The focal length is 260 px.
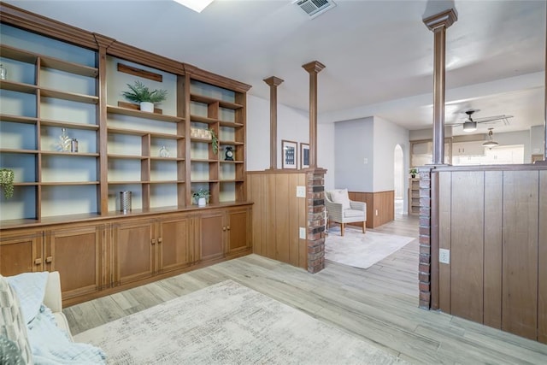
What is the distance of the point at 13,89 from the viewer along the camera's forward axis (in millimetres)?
2369

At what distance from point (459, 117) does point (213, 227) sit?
6264 mm

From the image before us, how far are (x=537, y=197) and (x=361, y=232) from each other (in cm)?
371

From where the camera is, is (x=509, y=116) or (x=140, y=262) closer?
(x=140, y=262)

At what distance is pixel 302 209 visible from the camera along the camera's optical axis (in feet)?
11.0

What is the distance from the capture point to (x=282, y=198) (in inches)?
142

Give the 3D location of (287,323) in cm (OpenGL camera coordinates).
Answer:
(11, -114, -209)

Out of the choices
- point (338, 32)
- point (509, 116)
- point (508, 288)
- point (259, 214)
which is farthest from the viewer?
point (509, 116)

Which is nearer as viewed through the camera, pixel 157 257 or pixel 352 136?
pixel 157 257

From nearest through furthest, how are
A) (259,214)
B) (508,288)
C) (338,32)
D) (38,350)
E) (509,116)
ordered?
(38,350) → (508,288) → (338,32) → (259,214) → (509,116)

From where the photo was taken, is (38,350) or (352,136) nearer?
(38,350)

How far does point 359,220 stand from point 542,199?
3.35 metres

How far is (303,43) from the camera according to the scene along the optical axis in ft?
9.22

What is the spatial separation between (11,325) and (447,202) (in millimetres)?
2802

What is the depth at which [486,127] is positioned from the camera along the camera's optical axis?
7266 millimetres

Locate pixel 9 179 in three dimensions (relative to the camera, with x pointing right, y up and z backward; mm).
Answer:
(-2232, 22, -2186)

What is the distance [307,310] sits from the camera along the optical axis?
2.30 meters

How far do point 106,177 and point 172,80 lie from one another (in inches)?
62.9

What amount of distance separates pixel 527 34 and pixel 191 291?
4408mm

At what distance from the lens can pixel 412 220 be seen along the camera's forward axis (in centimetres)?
678

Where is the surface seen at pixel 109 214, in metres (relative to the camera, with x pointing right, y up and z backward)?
(-1.73, -0.33, -2.73)

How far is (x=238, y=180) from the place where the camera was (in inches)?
161

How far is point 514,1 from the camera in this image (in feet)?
7.04
